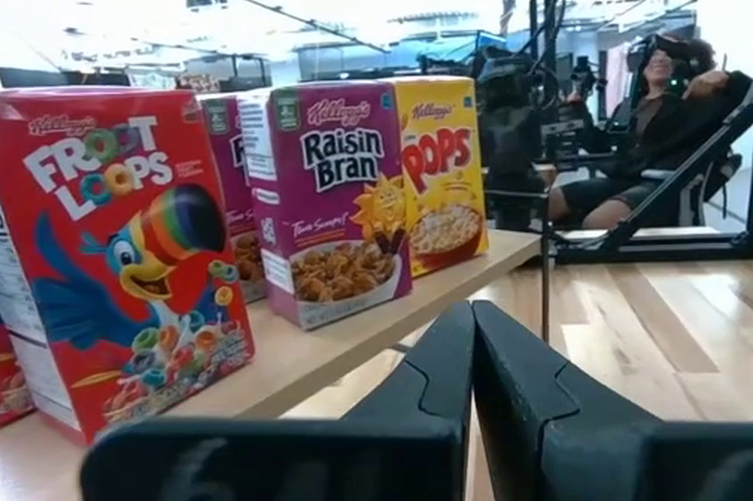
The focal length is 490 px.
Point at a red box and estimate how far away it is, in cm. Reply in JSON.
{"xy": [115, 251], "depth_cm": 17.2}
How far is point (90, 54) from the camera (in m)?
4.09
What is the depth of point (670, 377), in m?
0.44
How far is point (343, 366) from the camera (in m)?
0.23
